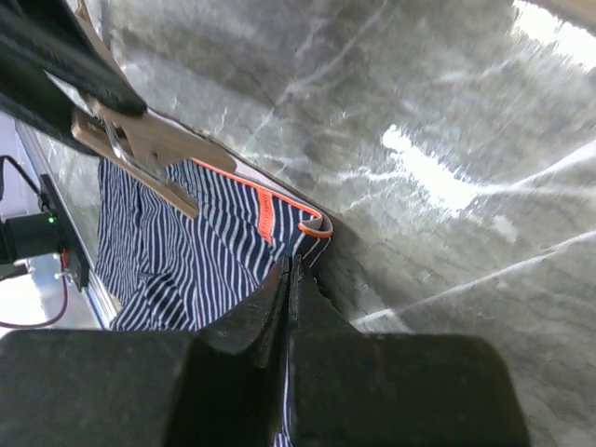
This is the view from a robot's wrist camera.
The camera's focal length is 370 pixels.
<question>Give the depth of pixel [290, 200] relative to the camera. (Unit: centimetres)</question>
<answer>roughly 17.3 centimetres</answer>
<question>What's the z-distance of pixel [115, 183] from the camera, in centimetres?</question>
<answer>roughly 34.3 centimetres</answer>
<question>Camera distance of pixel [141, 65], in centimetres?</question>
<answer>roughly 26.9 centimetres</answer>
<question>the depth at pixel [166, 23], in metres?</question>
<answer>roughly 0.232 metres</answer>
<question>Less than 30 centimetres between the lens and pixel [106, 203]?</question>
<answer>nope</answer>
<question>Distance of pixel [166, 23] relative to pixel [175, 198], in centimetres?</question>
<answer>roughly 15.4 centimetres</answer>
